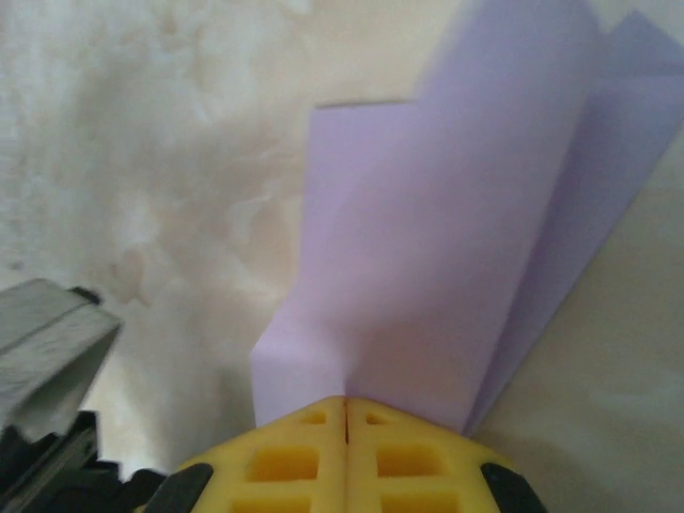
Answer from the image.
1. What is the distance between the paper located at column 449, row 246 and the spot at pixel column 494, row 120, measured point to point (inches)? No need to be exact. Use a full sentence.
The direct distance between the paper located at column 449, row 246 and the spot at pixel column 494, row 120 works out to 1 inch.
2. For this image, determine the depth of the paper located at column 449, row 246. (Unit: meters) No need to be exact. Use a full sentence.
The distance from the camera to the paper located at column 449, row 246 is 0.08 meters.
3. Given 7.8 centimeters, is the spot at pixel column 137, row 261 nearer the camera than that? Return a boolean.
False
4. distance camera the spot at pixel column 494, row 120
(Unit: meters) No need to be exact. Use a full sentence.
The spot at pixel column 494, row 120 appears at a camera distance of 0.07 meters.
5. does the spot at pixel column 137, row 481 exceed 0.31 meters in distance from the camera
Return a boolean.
False
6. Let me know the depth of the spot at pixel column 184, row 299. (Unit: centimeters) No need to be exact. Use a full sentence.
In this image, the depth of the spot at pixel column 184, row 299 is roughly 16 centimeters.
